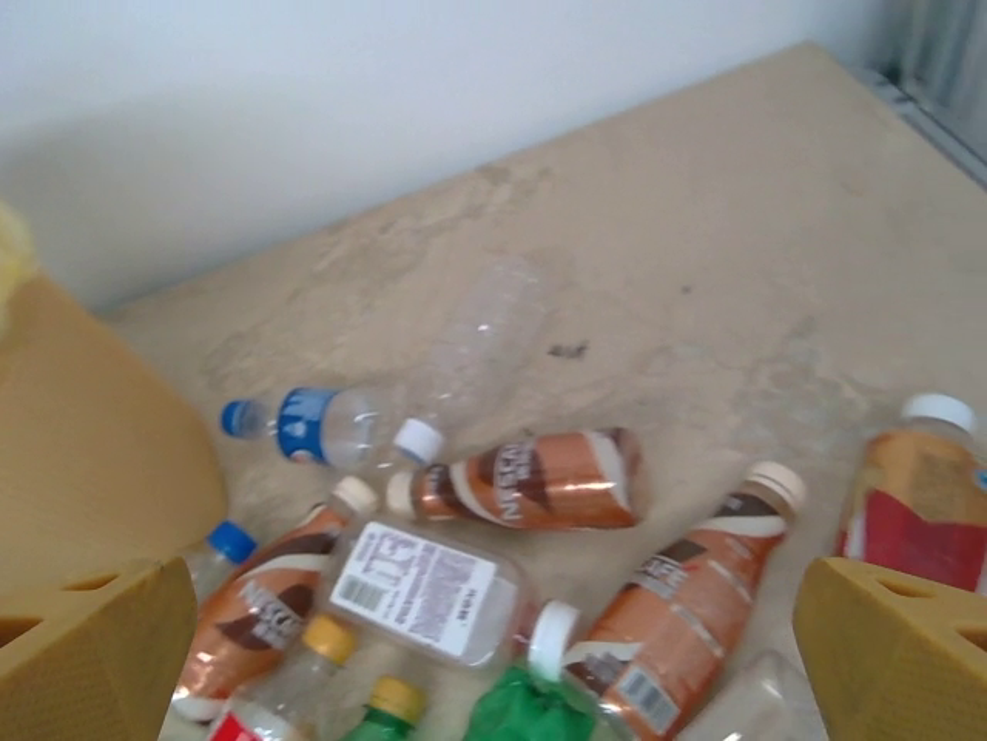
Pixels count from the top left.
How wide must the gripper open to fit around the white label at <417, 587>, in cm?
5.3 cm
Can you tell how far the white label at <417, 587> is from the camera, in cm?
Around 34.9 cm.
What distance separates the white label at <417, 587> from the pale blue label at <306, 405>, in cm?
Looks like 15.6 cm.
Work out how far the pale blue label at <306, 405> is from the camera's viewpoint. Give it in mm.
About 430 mm from the camera.
